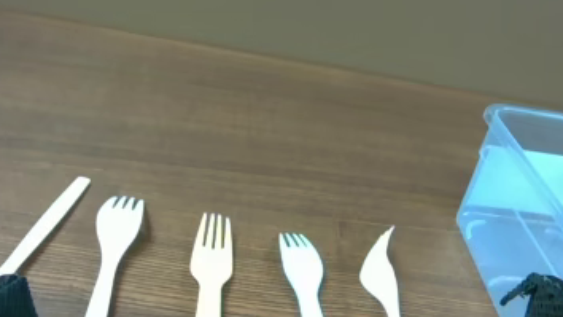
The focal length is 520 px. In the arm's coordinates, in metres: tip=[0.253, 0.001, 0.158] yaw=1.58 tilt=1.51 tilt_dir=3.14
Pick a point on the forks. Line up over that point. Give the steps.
Forks: at (210, 309)
Spot straight below the gripper: below the image
Error right in the image ≈ -0.007 m
Error up in the image ≈ 0.134 m
Image right, in the arm's axes = (cos(yaw), sin(yaw)) = (cos(1.58), sin(1.58)) = (-0.009, 1.000)
Image up, in the arm's axes = (-sin(yaw), cos(yaw)) = (-1.000, -0.009)
Move = error right × image right + error up × image up = -0.007 × (-0.009, 1.000) + 0.134 × (-1.000, -0.009) = (-0.134, -0.008) m
Goal = tip + move = (0.253, 0.001) + (-0.134, -0.008) = (0.119, -0.007) m
Length of the move = √((-0.134)² + (-0.008)²) = 0.134 m
Lined up to begin with (within 0.02 m)? 0.134 ≥ 0.02, so no
